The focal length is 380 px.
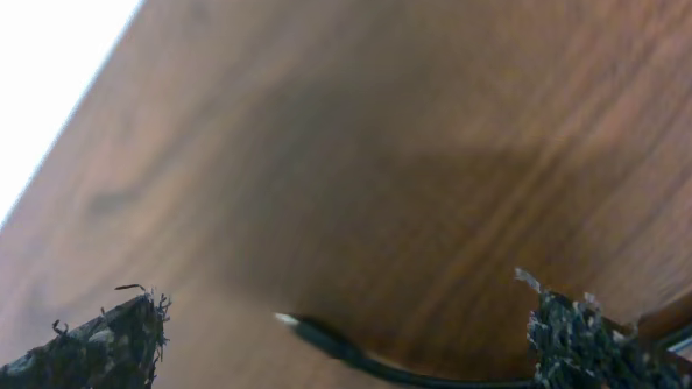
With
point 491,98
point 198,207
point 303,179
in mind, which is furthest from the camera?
point 198,207

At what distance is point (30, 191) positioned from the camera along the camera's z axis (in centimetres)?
23.0

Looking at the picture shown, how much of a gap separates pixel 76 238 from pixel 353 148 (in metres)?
0.168

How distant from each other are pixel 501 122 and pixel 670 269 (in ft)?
0.193

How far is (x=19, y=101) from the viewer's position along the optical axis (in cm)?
21.2

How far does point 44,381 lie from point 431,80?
5.12 inches

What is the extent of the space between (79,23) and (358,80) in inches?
6.96

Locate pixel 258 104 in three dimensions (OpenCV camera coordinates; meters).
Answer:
(-0.039, -0.040, 0.165)

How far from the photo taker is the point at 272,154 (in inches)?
6.19

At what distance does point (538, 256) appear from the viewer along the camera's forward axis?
11.1 cm

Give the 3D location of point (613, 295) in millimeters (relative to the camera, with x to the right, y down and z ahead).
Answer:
(72, 27, 102)

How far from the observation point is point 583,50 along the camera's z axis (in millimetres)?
116

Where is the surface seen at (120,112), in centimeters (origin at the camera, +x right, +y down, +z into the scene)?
(-12.5, -4.6, 20.5)

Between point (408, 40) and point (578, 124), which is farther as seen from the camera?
point (408, 40)

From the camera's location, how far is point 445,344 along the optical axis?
0.117m

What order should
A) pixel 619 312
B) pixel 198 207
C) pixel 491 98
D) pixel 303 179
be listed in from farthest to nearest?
pixel 198 207
pixel 303 179
pixel 491 98
pixel 619 312

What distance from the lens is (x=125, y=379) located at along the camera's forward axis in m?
0.083

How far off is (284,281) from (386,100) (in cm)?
7.8

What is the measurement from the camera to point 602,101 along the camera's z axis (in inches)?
4.39

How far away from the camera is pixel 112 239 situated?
7.45 inches

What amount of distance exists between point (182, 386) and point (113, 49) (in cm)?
19.2

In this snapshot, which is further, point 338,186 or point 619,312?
point 338,186

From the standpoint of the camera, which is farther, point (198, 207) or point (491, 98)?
point (198, 207)
